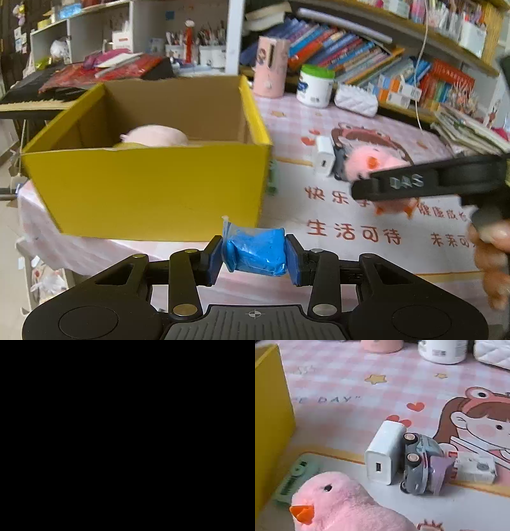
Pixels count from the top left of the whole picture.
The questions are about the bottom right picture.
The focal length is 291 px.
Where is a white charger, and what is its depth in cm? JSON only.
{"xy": [384, 458], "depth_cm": 28.0}
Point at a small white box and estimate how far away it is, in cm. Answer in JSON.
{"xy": [476, 467], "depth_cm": 29.4}
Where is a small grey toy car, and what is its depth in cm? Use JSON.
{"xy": [419, 465], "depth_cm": 26.8}
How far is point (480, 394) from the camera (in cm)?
42.5
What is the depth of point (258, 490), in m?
0.283
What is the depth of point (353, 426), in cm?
38.2
